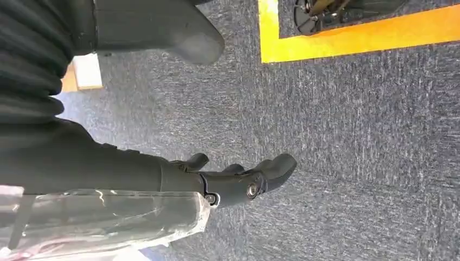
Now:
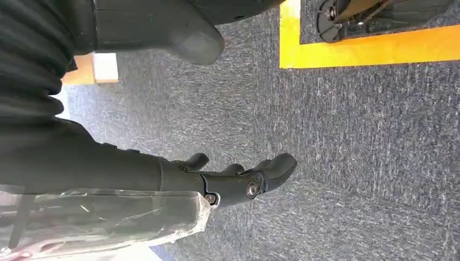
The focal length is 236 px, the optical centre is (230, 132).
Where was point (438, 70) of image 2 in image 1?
[408, 56]
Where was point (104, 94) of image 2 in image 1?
[89, 101]
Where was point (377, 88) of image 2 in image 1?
[355, 76]
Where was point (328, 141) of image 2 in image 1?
[313, 131]
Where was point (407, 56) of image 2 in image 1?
[379, 44]
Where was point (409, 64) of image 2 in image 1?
[382, 52]
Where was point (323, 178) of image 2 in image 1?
[310, 167]
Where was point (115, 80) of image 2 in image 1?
[99, 85]
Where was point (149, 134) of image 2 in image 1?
[137, 138]
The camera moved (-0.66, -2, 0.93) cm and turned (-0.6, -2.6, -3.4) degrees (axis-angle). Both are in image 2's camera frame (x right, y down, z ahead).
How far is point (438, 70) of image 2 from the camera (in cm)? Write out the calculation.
Same point in image 1: (408, 56)
Lens distortion: small
With the camera's turn undone = (408, 56) rotated by (0.6, 2.6, 3.4) degrees = (431, 62)
Disparity in y = 62 - 70 = -8 px, too small to triangulate
Depth by eye ≈ 43.6 cm
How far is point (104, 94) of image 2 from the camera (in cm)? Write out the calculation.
Same point in image 1: (89, 101)
Lens distortion: small
With the camera's turn undone = (89, 101) rotated by (0.6, 2.6, 3.4) degrees = (105, 91)
Disparity in y = 91 - 94 = -3 px, too small to triangulate
Depth by eye ≈ 157.0 cm
